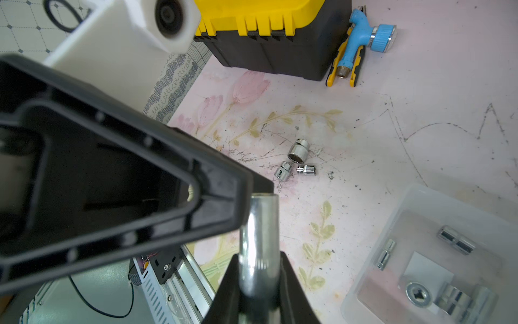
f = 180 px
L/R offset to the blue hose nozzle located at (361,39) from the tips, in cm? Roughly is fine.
18 centimetres to the right or so.
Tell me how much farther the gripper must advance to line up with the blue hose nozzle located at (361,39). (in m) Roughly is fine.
0.31 metres.
